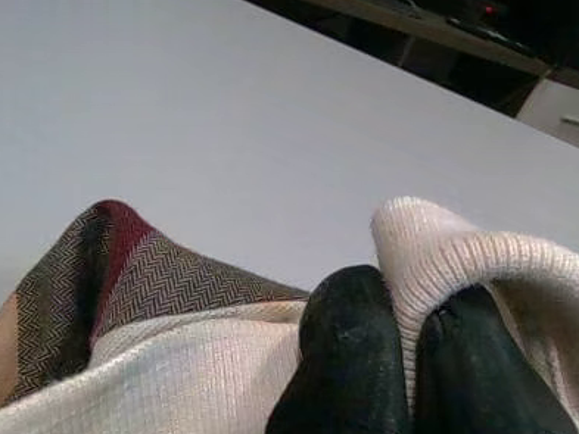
Q1. The surface at x=72, y=396 is how far from the surface at x=196, y=292?
a. 7 cm
b. 4 cm
A1. b. 4 cm

Q2. Does the camera see the surface at x=358, y=150 from a shorter distance than the surface at x=72, y=396?
a. No
b. Yes
A2. a. No

Q3. Find the distance between the surface at x=405, y=296 and the camera.
a. 8 cm
b. 3 cm
c. 1 cm
d. 4 cm
A3. a. 8 cm

Q4. Of the surface at x=196, y=292 and the surface at x=507, y=411, which is a longer way from the camera?
a. the surface at x=507, y=411
b. the surface at x=196, y=292
A4. b. the surface at x=196, y=292

Q5. what depth is the surface at x=283, y=414 at
a. 22 cm
b. 7 cm
c. 12 cm
A5. b. 7 cm

Q6. depth from camera for the surface at x=18, y=72
a. 44 cm
b. 31 cm
c. 90 cm
d. 63 cm
A6. b. 31 cm

Q7. Any idea how far the surface at x=405, y=296 is from the surface at x=18, y=72?
a. 53 cm
b. 28 cm
c. 15 cm
d. 8 cm
A7. b. 28 cm

